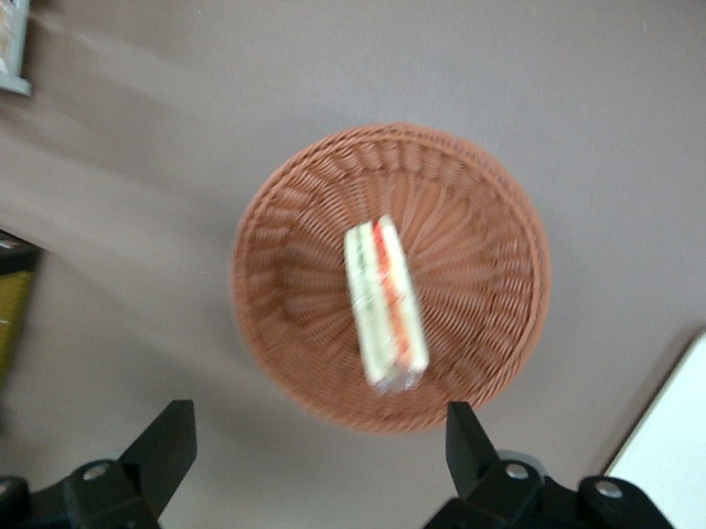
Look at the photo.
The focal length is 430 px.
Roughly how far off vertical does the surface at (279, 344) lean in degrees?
about 37°
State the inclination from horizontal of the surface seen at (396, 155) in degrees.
about 58°
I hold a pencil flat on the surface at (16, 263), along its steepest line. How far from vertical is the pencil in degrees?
about 3°
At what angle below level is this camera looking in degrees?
about 79°
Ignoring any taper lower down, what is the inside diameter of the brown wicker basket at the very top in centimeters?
about 27 centimetres
